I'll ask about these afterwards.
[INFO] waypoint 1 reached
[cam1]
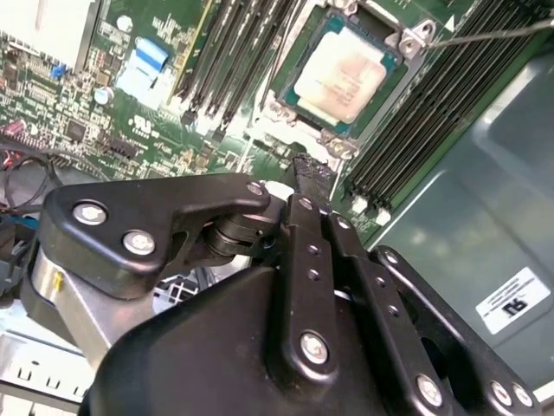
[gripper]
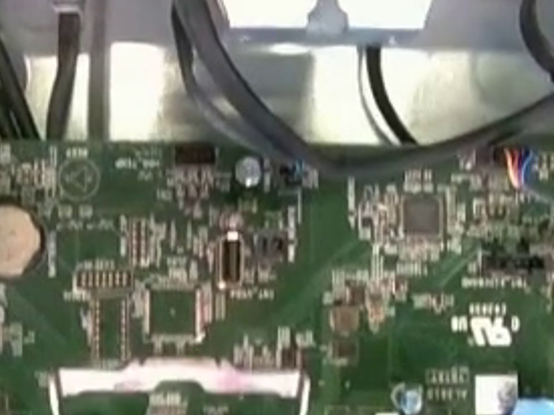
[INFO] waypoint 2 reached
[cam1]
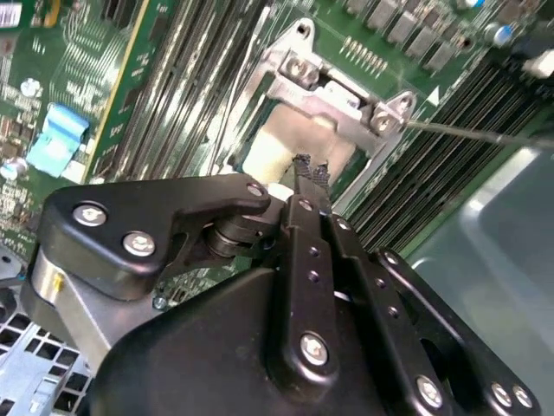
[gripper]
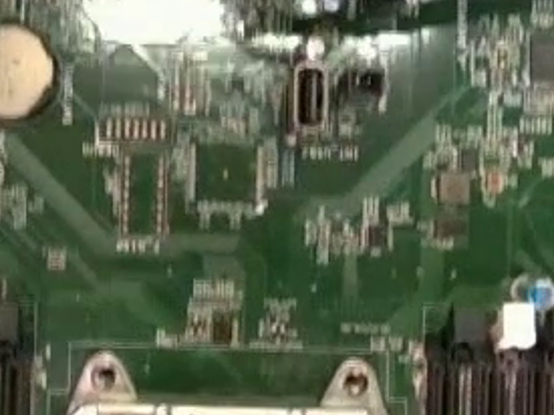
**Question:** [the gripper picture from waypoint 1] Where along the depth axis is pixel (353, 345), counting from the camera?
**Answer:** About 239 millimeters

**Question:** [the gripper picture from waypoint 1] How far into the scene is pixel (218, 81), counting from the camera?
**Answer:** About 182 millimeters

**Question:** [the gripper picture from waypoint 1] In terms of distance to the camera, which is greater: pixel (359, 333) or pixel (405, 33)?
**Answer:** Pixel (359, 333)

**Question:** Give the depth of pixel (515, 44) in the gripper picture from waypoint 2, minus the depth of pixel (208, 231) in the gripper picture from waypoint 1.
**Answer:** -46 millimeters

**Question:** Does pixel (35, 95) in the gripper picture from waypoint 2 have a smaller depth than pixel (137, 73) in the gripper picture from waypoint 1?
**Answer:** Yep

